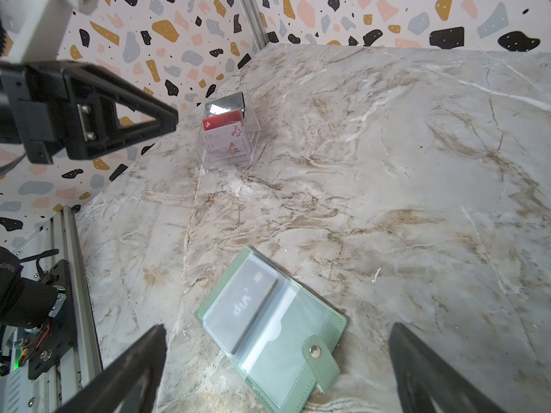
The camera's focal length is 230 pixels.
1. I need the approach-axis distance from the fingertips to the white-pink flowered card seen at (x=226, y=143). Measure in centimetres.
The white-pink flowered card seen at (x=226, y=143): 37.5 cm.
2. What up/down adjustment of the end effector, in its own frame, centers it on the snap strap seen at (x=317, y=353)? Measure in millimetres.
Go 112 mm down.
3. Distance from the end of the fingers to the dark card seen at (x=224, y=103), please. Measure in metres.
Something like 0.439 m.
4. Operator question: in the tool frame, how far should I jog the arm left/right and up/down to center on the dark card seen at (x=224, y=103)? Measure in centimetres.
You'd move 9.8 cm left and 4.7 cm up.
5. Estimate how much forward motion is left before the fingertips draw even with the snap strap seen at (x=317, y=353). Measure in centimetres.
Still 6.3 cm.
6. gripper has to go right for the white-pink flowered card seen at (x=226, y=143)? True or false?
False.
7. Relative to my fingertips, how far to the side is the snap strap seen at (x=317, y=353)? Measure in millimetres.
About 36 mm right, I think.
